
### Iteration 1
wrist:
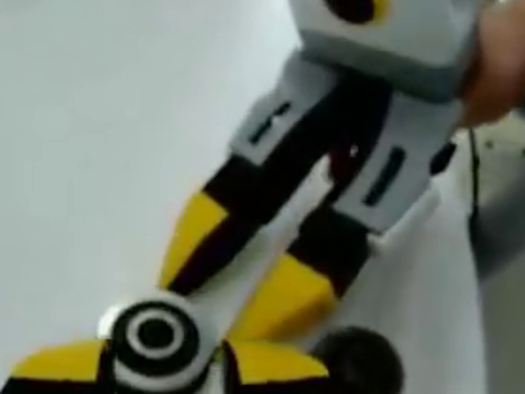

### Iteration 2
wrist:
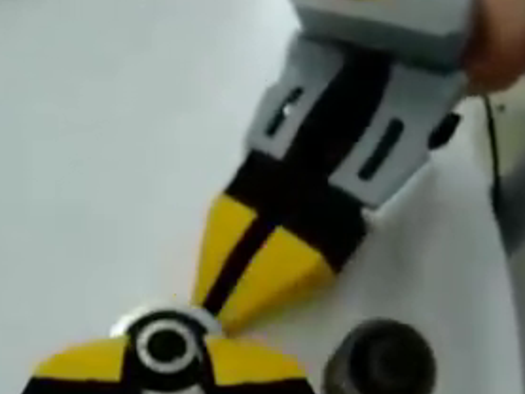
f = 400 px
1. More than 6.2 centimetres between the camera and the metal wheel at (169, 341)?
Yes
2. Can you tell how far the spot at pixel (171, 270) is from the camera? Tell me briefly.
Looks like 16.9 centimetres.
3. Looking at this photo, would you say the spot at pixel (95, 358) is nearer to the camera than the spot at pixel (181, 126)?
Yes
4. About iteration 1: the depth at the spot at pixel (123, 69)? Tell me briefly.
Approximately 30.2 centimetres.
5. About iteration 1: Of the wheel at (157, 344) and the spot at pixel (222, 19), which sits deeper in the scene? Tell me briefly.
The spot at pixel (222, 19) is the farther one.
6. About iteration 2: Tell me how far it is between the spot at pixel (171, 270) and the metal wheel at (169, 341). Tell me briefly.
It's about 4.7 centimetres.
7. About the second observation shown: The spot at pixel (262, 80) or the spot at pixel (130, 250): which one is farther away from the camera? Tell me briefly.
I'd go with the spot at pixel (262, 80).
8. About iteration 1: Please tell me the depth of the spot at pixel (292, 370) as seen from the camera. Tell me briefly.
9.3 centimetres.
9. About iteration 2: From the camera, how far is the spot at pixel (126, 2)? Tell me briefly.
It's 40.5 centimetres away.
